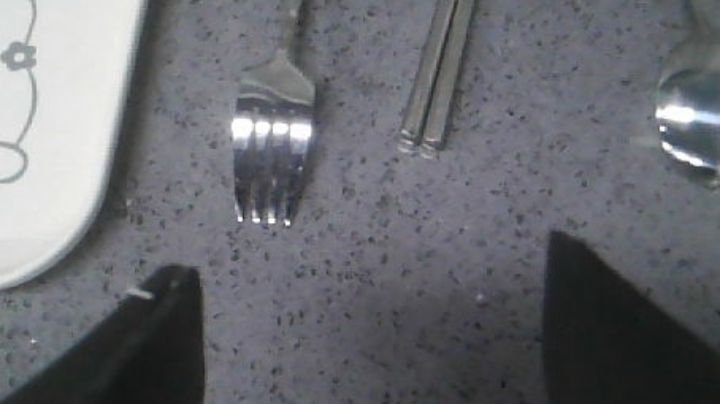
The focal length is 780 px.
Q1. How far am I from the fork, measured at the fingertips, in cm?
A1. 13.7

